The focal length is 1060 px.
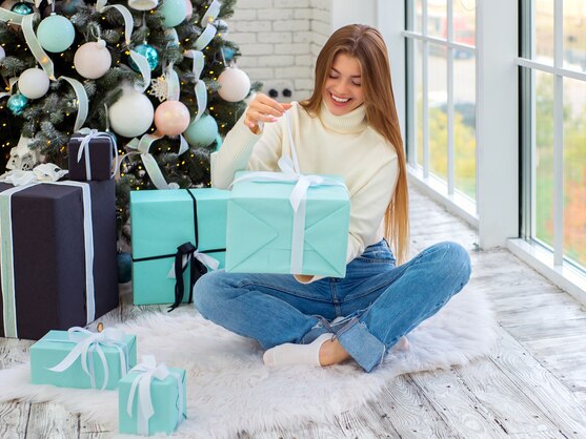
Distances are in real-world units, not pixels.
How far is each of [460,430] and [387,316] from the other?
379 mm

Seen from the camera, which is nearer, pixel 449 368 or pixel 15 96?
pixel 449 368

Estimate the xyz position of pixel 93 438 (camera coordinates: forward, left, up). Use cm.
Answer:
(238, 45, -49)

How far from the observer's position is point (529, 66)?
3719 millimetres

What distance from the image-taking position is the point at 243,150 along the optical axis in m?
2.71

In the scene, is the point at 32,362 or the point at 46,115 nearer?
the point at 32,362

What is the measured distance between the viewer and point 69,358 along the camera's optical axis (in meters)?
2.59

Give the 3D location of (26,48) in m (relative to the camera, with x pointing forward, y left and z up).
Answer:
(3.56, 0.89, 0.57)

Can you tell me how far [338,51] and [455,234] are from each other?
172 centimetres

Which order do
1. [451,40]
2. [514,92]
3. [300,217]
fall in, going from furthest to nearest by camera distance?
[451,40] > [514,92] > [300,217]

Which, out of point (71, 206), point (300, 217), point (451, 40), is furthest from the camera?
point (451, 40)

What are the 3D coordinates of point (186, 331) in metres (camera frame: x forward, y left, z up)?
(3.08, 0.31, -0.32)

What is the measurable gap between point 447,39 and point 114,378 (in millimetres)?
2541

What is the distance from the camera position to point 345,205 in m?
2.44

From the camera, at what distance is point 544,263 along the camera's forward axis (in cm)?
365

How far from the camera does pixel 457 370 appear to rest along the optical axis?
2.78 m

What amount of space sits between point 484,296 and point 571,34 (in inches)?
35.1

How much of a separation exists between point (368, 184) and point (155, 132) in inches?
46.3

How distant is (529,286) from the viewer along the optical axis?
3.52 metres

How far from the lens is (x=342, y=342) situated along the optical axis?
270 centimetres

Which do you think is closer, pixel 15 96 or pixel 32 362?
pixel 32 362

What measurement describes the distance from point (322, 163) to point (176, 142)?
1.10 m

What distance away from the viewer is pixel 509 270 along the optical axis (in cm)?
370
